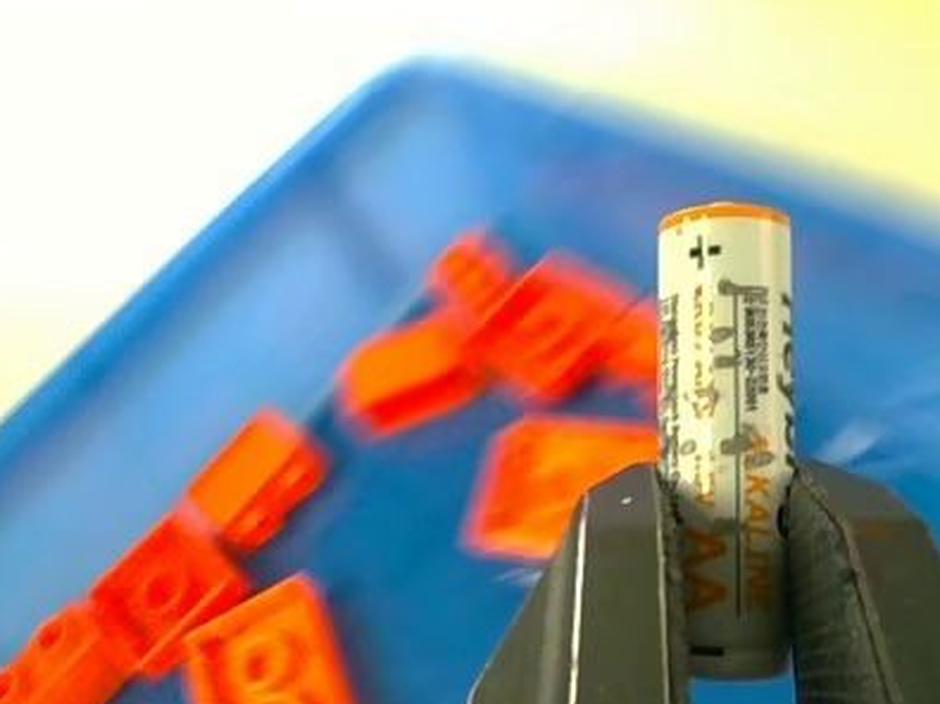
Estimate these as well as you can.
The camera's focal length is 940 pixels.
[request] Is the battery skinnier than 1 inch?
[reply] yep
[request] Toward which side of the image, left or right, must the battery move to be horizontally centred?
[reply] left
